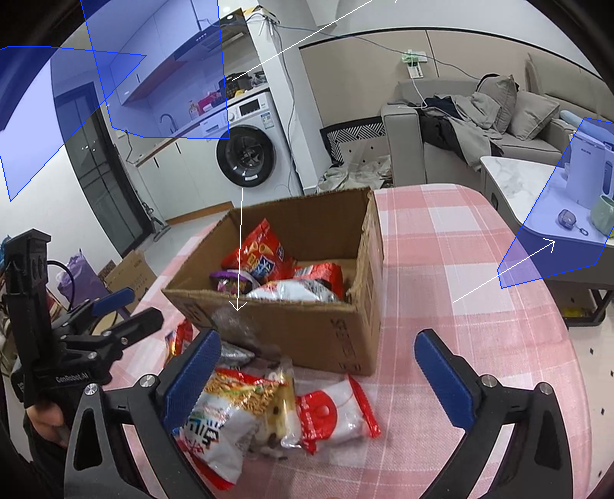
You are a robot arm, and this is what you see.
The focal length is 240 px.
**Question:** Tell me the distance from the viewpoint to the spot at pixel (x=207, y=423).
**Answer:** 117 millimeters.

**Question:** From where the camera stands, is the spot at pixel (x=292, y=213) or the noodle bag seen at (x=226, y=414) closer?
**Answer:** The noodle bag seen at (x=226, y=414).

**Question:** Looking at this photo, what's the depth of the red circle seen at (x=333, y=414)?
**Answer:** It's 146 millimeters away.

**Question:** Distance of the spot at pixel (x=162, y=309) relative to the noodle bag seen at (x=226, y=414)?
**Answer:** Looks like 308 millimeters.

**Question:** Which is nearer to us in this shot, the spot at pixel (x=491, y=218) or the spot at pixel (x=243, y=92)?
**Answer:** The spot at pixel (x=491, y=218).

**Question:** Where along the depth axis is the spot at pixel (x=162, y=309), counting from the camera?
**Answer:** Roughly 344 millimeters.

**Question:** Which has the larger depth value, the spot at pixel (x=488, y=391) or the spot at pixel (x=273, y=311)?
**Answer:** The spot at pixel (x=273, y=311) is further away.

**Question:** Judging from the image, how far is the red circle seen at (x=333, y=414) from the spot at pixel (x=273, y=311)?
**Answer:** Straight line: 89 millimeters.

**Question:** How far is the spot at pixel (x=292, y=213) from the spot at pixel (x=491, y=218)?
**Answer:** That's roughly 300 millimeters.

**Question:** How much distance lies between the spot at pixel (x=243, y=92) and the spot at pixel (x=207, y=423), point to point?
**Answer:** Approximately 2097 millimeters.

